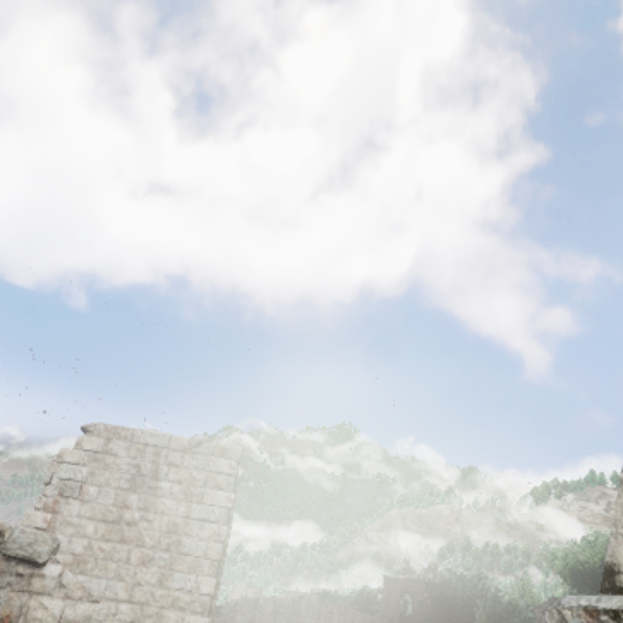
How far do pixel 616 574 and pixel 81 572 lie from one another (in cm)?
1384

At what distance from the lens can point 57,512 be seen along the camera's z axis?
1339 cm

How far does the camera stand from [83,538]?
43.2ft

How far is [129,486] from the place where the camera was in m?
13.9

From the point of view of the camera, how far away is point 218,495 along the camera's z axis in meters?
14.1

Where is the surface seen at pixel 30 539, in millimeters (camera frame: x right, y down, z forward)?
(-4480, 3697, 8552)

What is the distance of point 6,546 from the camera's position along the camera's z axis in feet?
27.6

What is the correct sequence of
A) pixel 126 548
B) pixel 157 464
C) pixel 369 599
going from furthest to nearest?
pixel 369 599 > pixel 157 464 > pixel 126 548

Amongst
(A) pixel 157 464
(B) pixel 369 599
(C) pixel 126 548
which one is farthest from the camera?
(B) pixel 369 599

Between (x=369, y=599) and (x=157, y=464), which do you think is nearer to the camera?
(x=157, y=464)

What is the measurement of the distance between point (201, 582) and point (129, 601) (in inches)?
66.8

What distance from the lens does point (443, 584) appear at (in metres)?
50.5

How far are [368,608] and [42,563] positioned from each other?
7630 cm

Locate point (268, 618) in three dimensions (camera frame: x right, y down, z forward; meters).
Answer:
(-3.08, 22.24, 37.95)

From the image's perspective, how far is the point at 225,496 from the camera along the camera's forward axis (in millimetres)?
14077

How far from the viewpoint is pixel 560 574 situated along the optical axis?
42049 mm

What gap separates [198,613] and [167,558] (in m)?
1.49

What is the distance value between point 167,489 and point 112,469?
1529mm

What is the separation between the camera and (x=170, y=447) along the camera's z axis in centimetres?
1458

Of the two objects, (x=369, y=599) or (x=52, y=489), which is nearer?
(x=52, y=489)

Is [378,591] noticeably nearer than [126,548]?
No

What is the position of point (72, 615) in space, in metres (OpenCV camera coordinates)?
(-3.70, 4.77, 8.25)

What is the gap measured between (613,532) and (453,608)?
5577cm
